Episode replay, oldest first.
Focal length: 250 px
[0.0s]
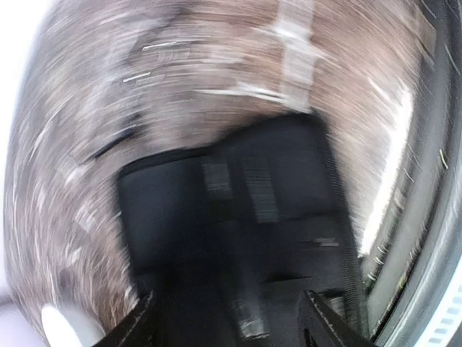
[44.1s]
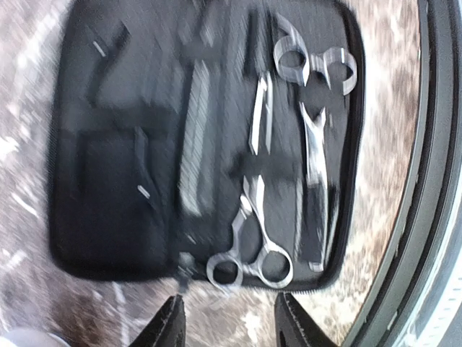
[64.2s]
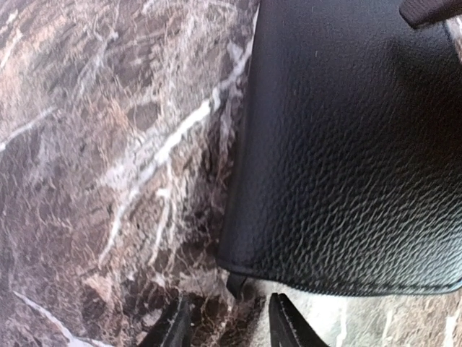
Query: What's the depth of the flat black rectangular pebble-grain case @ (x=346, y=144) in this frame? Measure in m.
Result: Approximately 0.080 m.
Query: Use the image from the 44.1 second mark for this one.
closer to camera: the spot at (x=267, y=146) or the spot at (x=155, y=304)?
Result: The spot at (x=267, y=146) is closer to the camera.
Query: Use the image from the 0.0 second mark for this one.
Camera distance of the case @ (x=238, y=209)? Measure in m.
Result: It's about 0.198 m away.
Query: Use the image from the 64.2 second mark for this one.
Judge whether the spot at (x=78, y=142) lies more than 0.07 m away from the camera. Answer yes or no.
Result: Yes.
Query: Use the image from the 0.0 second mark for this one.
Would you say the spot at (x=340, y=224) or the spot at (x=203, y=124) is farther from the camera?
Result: The spot at (x=203, y=124) is the farther one.
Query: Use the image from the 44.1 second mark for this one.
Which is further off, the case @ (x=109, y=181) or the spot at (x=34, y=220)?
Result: The spot at (x=34, y=220) is deeper.
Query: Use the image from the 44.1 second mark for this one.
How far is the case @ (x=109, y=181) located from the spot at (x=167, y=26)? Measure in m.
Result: Close to 0.112 m.
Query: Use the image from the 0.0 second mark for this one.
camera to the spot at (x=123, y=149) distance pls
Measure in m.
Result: About 0.264 m from the camera.
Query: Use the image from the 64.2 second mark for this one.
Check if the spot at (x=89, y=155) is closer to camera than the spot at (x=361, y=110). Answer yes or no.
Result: No.
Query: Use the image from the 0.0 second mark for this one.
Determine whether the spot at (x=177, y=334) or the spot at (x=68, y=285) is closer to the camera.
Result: The spot at (x=177, y=334) is closest.
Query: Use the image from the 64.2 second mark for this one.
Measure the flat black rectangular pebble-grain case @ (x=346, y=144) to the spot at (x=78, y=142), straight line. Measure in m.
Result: ~0.122 m
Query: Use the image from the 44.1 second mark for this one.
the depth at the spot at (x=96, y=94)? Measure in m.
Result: Roughly 0.137 m from the viewpoint.
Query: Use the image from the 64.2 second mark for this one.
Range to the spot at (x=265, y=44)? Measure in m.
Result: Its depth is about 0.096 m.
